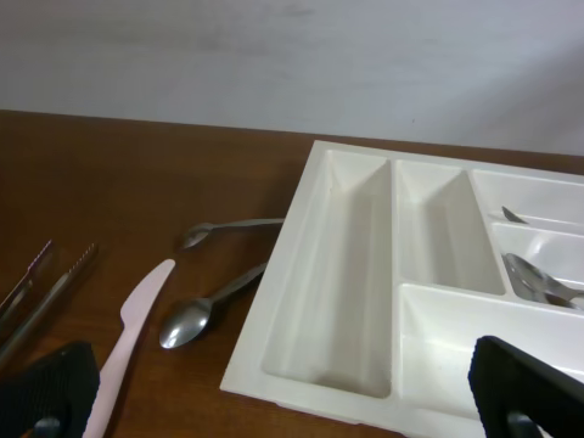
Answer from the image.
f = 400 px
Estimate the camera's range to the surface at x=57, y=140.
Answer:
About 554 millimeters.
In three-dimensional space, how far apart are the surface at x=0, y=222 and the surface at x=451, y=409?
Answer:
Straight line: 441 millimeters.
From this vantage point, how far off is the surface at x=273, y=41?
Answer:
That's 547 millimeters.
Determine whether the surface at x=246, y=364 is positioned at a distance of less than 100 millimeters from the camera. Return a boolean.
Answer:
False
depth from camera for the surface at x=6, y=280
Answer:
329 millimeters, roughly.
Is the surface at x=0, y=222 nearer the camera than the surface at x=278, y=331 is? Return a boolean.
Answer:
False
Find the depth of the surface at x=451, y=409.
Answer:
Somewhere near 256 millimeters.
